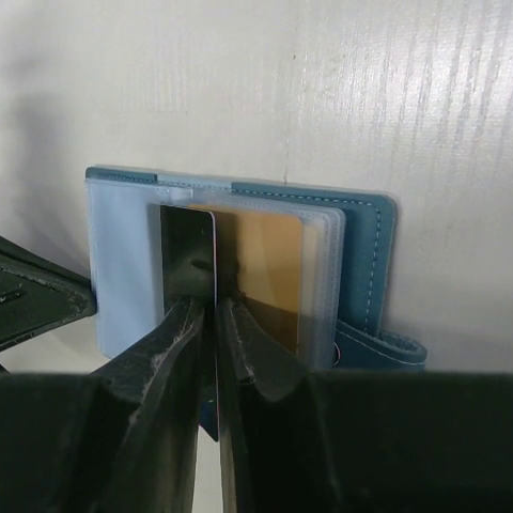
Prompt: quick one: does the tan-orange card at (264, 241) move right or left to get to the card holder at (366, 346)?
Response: right

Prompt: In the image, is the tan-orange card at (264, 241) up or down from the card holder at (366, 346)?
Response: up

